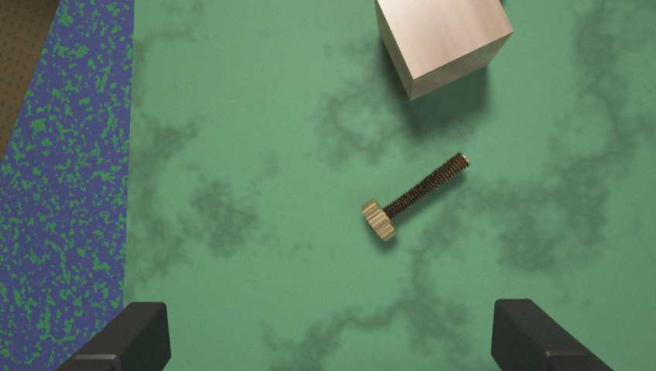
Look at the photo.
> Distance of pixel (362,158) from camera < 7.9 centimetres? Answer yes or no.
No
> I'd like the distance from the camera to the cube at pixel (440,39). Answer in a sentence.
The cube at pixel (440,39) is at a depth of 13.1 centimetres.
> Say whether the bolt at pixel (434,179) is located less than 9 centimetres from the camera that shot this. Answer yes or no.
No
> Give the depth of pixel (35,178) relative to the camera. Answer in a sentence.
The distance from the camera to pixel (35,178) is 21.2 centimetres.
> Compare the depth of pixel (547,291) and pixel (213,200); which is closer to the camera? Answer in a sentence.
Out of pixel (547,291) and pixel (213,200), closest to the camera is pixel (547,291).
